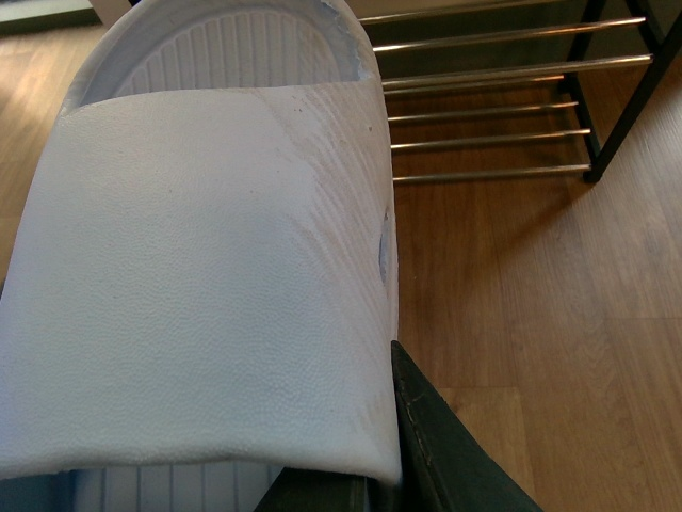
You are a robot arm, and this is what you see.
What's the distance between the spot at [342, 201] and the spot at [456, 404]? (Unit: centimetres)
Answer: 43.6 centimetres
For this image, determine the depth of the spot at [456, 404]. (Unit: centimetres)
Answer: 46.1 centimetres
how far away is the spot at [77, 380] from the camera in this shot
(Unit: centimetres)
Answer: 6.3 centimetres
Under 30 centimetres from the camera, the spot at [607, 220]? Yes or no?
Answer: no
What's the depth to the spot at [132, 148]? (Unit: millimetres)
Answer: 79 millimetres
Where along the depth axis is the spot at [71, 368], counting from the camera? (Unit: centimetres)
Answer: 6.3 centimetres
